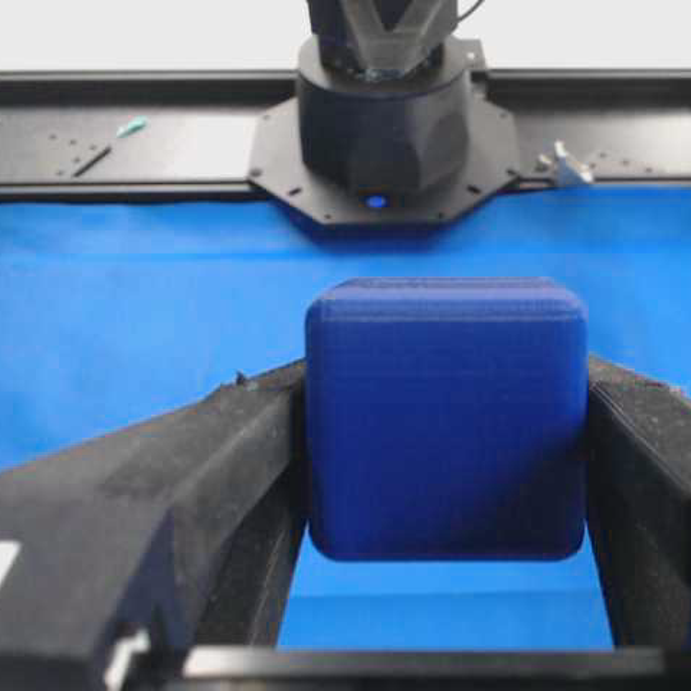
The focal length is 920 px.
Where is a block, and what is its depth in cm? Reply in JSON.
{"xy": [446, 418], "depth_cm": 15.1}
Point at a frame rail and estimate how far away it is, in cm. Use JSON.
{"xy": [136, 87], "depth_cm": 76.0}
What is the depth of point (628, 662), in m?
0.08
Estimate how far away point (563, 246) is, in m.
0.63
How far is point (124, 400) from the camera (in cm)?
52.2
